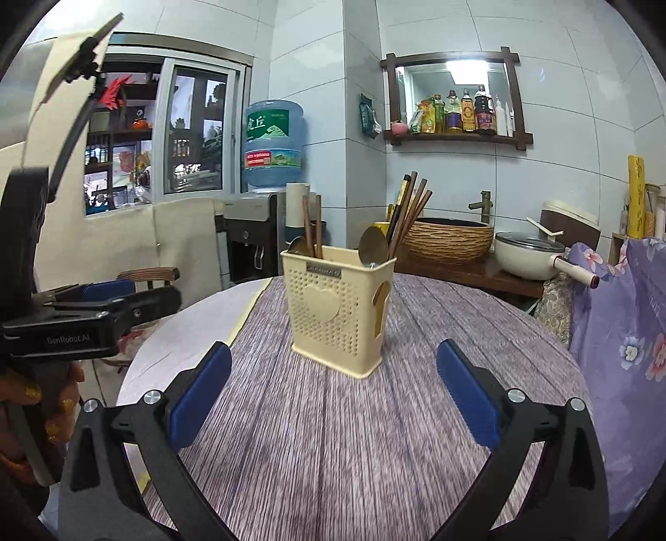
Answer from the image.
Has point [127, 343] got more than 40 inches of space between it and the camera? Write 1 for yes and 0 for no.
0
At what distance from the camera does point [467, 179] appear? A rough figure will do.
I'd say 42 inches.
How far is point [194, 318] away from point [127, 343]? A rough figure will do.
~11 inches
which one is more distant point [199, 271] or point [482, 414]
The farther one is point [199, 271].
I'd like to know which is nearer the camera: point [194, 318] or point [413, 168].
Point [194, 318] is closer to the camera.
From this vantage point, how far off is point [476, 408]? A rough figure will do.
3 inches or so.
How distant is point [413, 168] from point [476, 408]? A rough figure will do.
Looks like 53 inches.
